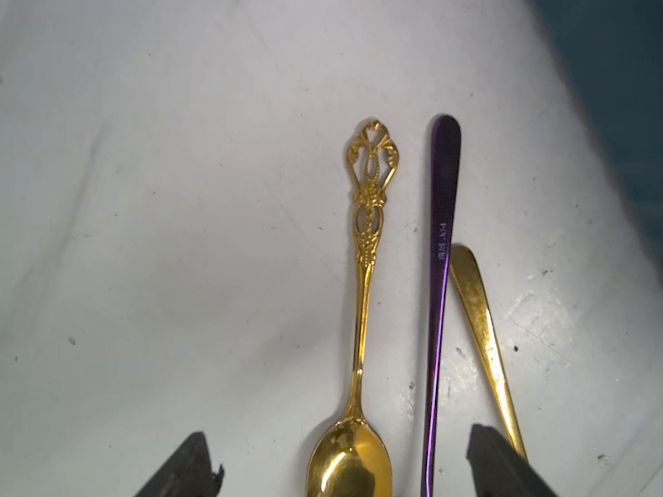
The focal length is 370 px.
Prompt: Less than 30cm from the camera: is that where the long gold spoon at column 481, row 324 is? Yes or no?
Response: yes

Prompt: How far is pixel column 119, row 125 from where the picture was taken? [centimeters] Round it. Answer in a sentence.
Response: Pixel column 119, row 125 sits about 14cm away.

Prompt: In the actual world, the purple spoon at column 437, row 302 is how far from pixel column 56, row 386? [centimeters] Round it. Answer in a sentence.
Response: I get 16cm.

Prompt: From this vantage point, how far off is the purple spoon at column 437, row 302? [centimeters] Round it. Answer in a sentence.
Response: I'd say 15cm.

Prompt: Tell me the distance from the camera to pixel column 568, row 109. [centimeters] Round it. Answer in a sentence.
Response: The camera is 14cm from pixel column 568, row 109.

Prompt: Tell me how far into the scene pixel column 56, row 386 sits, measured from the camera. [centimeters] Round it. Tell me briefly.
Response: Depth: 15cm.

